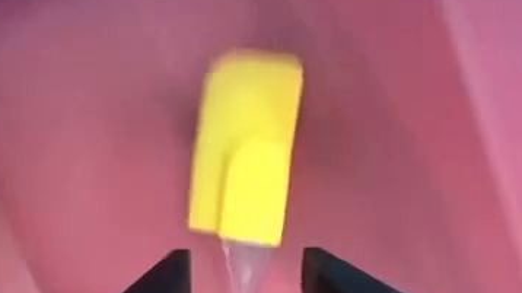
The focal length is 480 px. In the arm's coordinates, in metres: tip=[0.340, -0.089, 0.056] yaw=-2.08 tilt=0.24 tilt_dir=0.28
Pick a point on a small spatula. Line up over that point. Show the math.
Small spatula: pixel (244, 152)
Spot straight below the gripper: (266, 227)
Offset right in the image ≈ -0.007 m
Offset up in the image ≈ 0.023 m
Image right, in the arm's axes = (cos(yaw), sin(yaw)) = (cos(-2.08), sin(-2.08)) = (-0.487, -0.873)
Image up, in the arm's axes = (-sin(yaw), cos(yaw)) = (0.873, -0.487)
Move = offset right × image right + offset up × image up = -0.007 × (-0.487, -0.873) + 0.023 × (0.873, -0.487) = (0.023, -0.005) m
New position = tip + move = (0.340, -0.089) + (0.023, -0.005) = (0.363, -0.094) m
Length of the move = √(0.023² + (-0.005)²) = 0.024 m
Lined up to begin with (within 0.02 m)? 0.024 ≥ 0.02, so no
